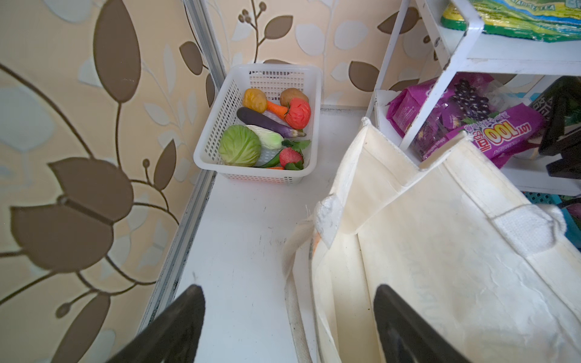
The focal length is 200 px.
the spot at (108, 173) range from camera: 32.1 cm.
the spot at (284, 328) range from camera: 36.4 cm.
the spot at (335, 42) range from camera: 52.0 cm.
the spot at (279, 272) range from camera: 41.2 cm.
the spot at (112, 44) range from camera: 31.2 cm.
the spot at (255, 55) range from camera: 57.4 cm.
